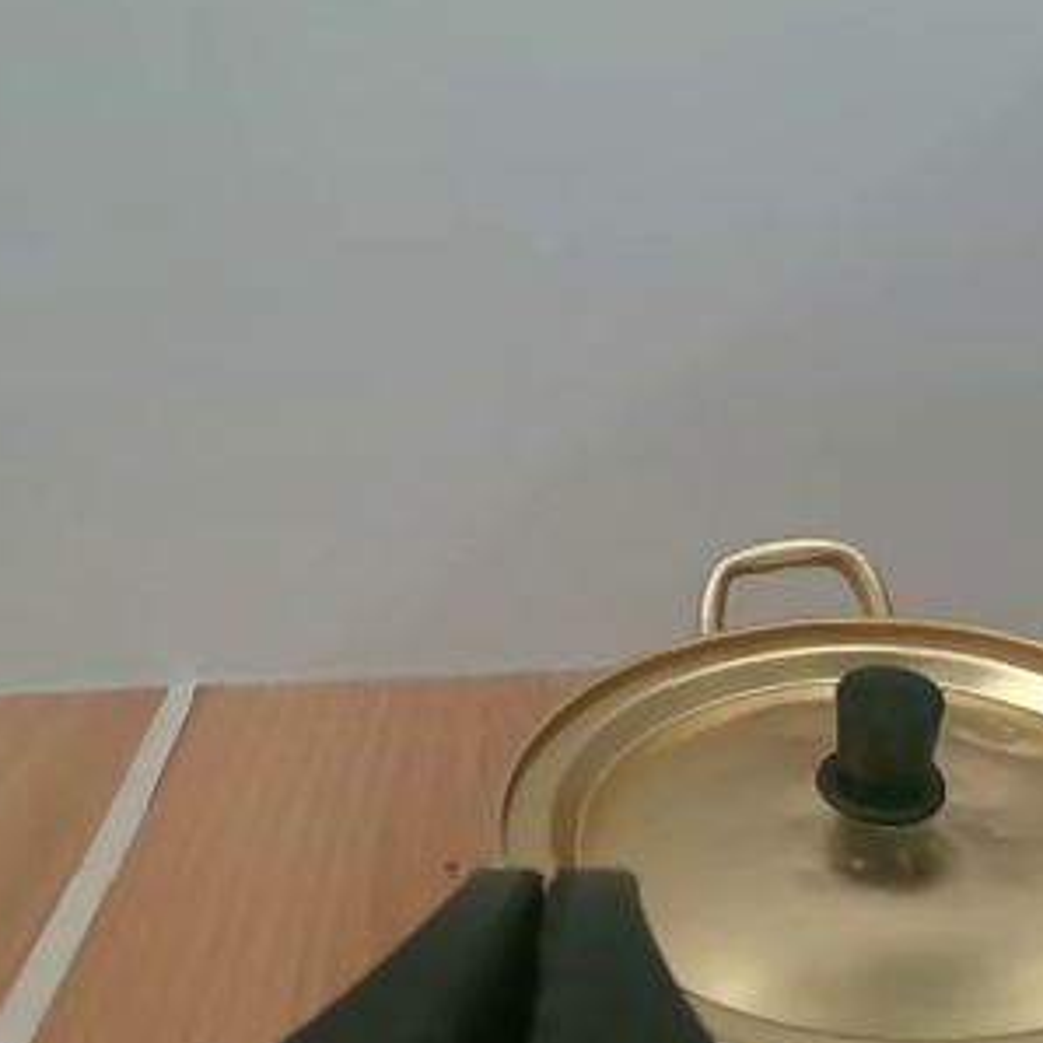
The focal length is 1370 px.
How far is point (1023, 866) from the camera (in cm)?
27.0
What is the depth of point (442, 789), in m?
0.433
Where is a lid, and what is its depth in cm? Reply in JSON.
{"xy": [918, 841], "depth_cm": 27.5}
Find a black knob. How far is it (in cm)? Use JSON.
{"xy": [876, 778], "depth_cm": 28.1}
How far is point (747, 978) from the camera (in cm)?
25.1
